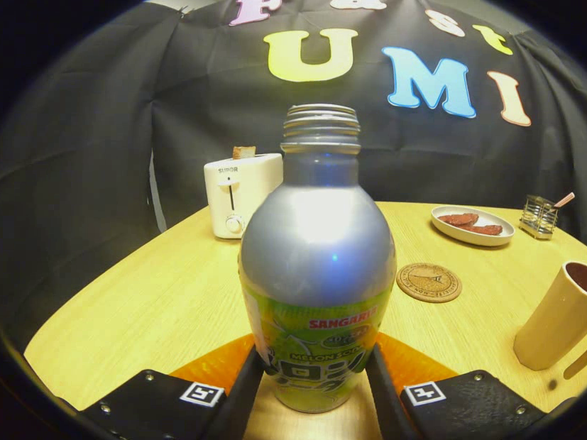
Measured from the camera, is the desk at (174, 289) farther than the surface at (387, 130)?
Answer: no
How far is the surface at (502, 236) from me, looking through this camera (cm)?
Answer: around 29.6 cm
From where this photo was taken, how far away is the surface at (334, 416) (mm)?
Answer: around 103 mm
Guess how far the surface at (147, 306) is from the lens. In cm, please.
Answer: around 23.9 cm
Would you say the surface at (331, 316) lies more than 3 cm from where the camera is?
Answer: yes
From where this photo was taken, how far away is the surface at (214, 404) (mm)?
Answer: around 54 mm
